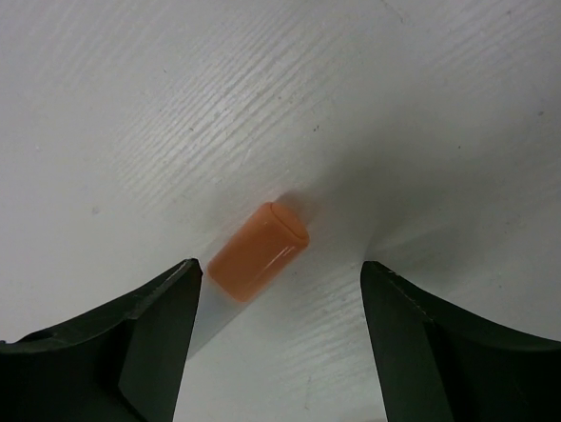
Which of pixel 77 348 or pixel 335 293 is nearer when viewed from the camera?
pixel 77 348

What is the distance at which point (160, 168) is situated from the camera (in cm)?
16.2

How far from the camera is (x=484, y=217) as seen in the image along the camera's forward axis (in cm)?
13.2

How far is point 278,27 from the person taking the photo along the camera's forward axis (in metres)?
0.131

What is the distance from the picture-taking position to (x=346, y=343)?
16.4cm

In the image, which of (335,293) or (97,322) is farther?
(335,293)

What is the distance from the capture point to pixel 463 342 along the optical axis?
6.7 centimetres

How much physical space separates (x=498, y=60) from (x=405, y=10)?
1.30 inches

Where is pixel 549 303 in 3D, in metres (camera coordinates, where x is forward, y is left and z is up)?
(0.136, -0.098, -0.034)

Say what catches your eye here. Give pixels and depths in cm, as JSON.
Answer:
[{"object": "highlighter", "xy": [259, 251], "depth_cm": 14.4}]

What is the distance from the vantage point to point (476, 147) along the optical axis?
126mm

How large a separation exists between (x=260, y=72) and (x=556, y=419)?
0.127 meters

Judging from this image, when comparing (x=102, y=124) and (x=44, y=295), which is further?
(x=44, y=295)

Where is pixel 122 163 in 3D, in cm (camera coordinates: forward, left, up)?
(16.6, 7.0, 2.1)

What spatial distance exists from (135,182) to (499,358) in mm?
154

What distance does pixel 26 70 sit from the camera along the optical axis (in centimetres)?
16.5

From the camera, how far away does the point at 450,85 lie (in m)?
0.123

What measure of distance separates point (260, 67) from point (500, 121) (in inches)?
3.31
